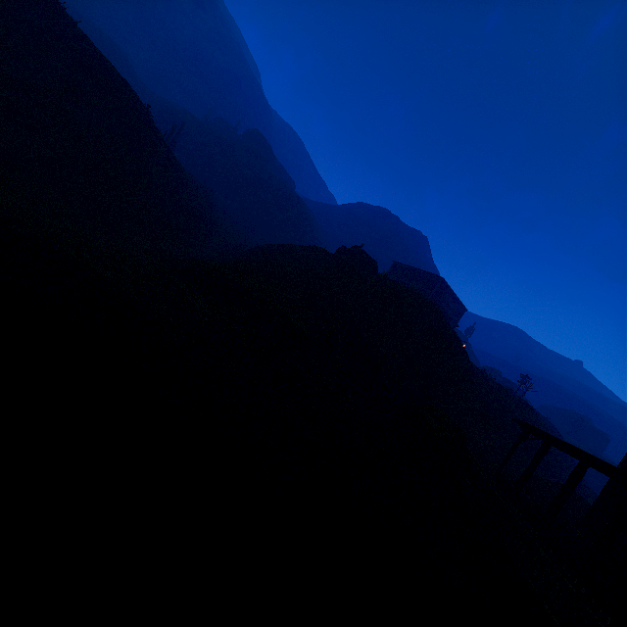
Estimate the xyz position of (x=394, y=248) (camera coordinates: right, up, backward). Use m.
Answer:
(19.92, 16.05, -77.25)

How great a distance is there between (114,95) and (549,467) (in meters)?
45.3

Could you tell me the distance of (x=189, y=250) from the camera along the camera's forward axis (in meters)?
27.3

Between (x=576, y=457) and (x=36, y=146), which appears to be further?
(x=36, y=146)

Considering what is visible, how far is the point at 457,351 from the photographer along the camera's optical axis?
22.6 meters

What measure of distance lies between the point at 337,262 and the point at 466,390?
13.8m

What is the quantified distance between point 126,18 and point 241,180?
50.5 m

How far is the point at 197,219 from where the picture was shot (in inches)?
1190

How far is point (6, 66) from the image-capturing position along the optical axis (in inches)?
698

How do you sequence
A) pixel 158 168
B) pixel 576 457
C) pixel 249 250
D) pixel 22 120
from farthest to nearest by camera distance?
pixel 249 250
pixel 158 168
pixel 22 120
pixel 576 457

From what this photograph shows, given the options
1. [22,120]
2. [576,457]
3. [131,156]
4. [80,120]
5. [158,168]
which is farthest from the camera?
[158,168]

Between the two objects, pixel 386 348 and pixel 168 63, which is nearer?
pixel 386 348

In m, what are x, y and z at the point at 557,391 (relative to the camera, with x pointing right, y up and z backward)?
(61.50, -19.60, -78.88)

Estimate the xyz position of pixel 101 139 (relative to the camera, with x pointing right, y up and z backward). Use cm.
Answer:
(-1405, 1152, -2077)

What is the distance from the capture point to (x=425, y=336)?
22.1 m

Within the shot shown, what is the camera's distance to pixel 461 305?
44.3m

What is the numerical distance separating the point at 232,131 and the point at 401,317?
57.8m

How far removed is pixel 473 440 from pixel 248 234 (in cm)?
4085

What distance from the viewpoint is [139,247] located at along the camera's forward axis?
773 inches

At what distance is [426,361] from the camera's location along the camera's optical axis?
2095 cm

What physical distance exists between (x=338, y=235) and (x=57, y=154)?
62.9 m

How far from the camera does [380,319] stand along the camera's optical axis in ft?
71.2
